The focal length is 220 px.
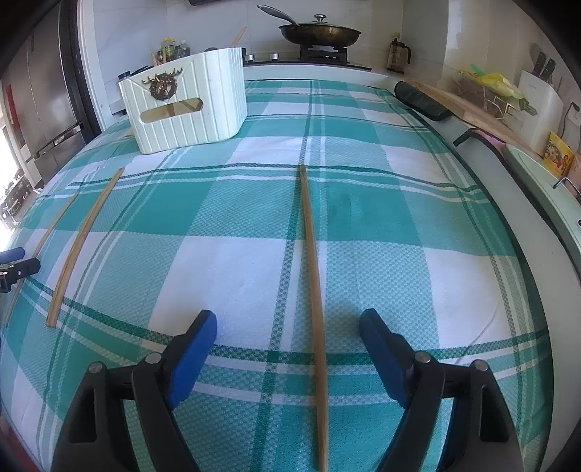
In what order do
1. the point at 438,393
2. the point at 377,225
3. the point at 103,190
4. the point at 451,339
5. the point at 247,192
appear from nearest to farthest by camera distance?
the point at 438,393 → the point at 451,339 → the point at 377,225 → the point at 247,192 → the point at 103,190

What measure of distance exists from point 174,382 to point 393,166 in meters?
0.257

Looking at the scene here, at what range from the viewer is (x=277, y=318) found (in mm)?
119

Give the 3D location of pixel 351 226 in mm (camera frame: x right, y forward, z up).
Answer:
(48, 159, 19)

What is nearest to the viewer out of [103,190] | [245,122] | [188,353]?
[188,353]

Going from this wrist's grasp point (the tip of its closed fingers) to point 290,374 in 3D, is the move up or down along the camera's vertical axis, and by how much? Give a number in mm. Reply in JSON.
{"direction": "down", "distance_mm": 25}

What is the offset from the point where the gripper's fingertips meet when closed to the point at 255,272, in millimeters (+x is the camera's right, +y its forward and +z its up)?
(-21, 8, 24)

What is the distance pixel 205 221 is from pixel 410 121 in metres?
0.386

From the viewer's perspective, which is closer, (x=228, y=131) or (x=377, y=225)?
(x=377, y=225)

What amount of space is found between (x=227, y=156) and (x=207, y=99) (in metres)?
0.080

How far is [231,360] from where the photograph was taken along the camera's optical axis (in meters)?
0.104

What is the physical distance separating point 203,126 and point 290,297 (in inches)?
9.37

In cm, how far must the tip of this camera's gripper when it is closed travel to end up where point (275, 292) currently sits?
1.5

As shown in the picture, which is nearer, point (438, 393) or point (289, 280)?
point (438, 393)

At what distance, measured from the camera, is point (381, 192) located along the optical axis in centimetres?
18.3

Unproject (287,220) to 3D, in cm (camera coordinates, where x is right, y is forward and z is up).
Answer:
(0.1, 16.4, 2.3)

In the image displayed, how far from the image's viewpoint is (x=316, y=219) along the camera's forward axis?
16.4cm

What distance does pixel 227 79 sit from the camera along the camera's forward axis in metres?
0.201

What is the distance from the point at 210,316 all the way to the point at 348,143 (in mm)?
242

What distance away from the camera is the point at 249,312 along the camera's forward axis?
0.397 feet

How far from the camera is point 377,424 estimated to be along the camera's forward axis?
7.9 cm

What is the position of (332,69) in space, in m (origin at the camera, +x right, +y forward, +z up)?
(0.131, 0.475, 0.524)

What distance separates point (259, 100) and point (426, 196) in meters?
0.377

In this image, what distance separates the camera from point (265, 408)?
0.089m

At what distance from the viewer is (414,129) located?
286 millimetres

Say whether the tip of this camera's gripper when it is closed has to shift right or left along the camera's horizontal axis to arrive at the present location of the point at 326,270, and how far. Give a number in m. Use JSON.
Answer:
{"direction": "right", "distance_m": 0.024}

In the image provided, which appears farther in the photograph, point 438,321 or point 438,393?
point 438,321
